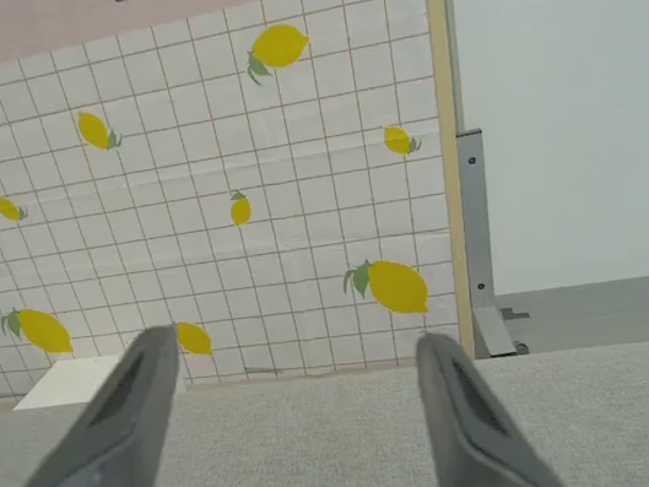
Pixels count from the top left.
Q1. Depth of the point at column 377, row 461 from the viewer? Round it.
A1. 31cm

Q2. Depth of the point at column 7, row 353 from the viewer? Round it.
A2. 101cm

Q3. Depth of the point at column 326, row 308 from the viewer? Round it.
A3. 92cm

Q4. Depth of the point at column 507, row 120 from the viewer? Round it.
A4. 99cm

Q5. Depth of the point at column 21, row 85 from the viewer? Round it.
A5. 84cm

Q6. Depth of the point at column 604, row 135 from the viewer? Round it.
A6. 98cm

